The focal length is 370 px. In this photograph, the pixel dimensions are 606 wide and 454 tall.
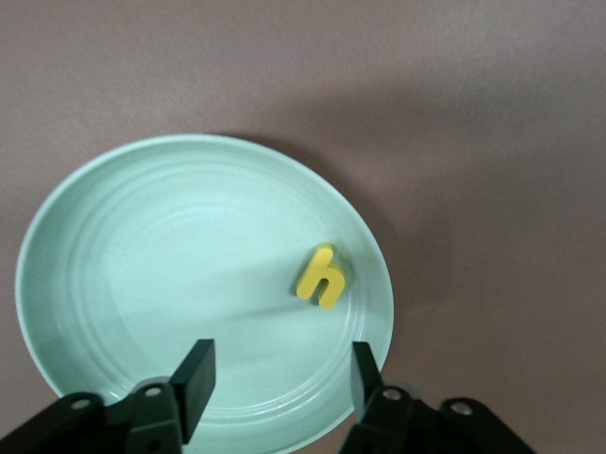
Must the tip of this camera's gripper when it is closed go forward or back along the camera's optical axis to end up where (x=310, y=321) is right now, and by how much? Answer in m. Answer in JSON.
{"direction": "forward", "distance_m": 0.058}

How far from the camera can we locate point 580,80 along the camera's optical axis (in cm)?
18.9

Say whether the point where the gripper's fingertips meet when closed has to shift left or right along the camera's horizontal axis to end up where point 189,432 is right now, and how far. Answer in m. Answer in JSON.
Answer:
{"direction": "left", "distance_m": 0.029}

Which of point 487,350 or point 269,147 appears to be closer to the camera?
point 269,147

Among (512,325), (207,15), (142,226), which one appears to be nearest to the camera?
(207,15)

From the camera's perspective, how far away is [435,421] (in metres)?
0.108

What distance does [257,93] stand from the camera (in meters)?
0.188

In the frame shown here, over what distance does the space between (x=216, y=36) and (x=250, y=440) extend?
23.6 cm

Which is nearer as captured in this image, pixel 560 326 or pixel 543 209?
pixel 543 209

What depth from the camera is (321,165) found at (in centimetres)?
19.9

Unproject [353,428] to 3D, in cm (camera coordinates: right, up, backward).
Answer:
(1.2, -4.9, -9.1)

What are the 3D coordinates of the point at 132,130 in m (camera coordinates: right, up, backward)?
(-0.091, 0.053, -0.192)

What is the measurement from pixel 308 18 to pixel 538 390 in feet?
0.897

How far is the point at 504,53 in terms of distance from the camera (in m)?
0.185

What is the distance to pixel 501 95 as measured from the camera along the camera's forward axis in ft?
0.625

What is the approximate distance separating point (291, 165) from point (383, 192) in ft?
0.200

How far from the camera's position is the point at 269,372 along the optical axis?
23.2 cm

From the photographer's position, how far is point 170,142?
16.9cm

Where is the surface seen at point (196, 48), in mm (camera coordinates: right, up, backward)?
(-54, 91, -181)

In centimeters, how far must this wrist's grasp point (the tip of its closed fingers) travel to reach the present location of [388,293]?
6.8

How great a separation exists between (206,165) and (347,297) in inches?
4.24

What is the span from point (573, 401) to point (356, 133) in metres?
0.238

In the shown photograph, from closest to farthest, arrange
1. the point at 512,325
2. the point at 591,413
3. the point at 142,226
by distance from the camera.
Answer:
1. the point at 142,226
2. the point at 512,325
3. the point at 591,413

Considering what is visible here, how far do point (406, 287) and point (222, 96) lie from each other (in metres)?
0.150

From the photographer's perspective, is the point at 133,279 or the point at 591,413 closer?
the point at 133,279

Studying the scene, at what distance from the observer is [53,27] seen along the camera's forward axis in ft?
0.580

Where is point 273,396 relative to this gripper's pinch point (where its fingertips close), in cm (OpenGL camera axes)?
(-1.1, -4.5, -7.2)
